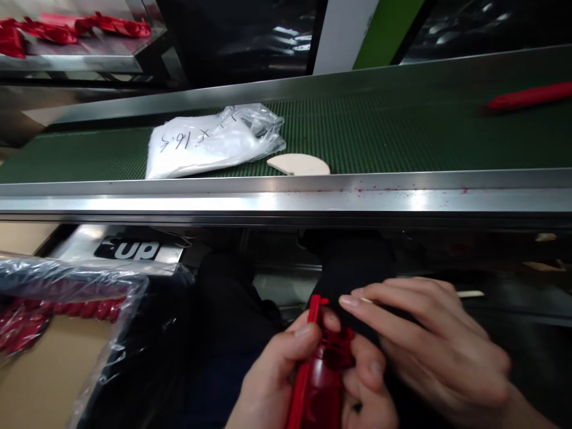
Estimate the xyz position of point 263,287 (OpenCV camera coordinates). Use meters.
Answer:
(-0.138, 0.581, 1.124)

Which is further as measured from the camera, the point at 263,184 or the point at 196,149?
the point at 196,149

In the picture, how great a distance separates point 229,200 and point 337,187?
144 millimetres

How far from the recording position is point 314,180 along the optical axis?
0.828ft

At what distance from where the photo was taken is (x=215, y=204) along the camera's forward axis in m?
0.25

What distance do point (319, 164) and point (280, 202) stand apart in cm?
9.0

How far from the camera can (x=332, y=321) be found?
5.61 inches

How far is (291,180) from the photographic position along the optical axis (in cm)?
25.5

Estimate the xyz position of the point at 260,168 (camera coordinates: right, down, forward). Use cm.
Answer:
(-4.1, -9.6, 29.4)

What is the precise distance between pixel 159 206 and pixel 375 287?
0.28 m

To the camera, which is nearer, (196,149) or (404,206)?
(404,206)

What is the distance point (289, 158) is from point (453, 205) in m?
0.21

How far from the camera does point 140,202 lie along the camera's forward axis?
254 mm

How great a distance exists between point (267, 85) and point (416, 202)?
433 millimetres

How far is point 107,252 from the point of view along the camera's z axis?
0.46 m

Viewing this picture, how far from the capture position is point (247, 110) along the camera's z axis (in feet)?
0.89

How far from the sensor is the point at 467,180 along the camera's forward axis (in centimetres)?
24.2

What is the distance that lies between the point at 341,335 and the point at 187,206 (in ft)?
0.82

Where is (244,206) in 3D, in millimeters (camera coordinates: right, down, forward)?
(-57, -14, 251)

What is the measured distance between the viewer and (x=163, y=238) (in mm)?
492
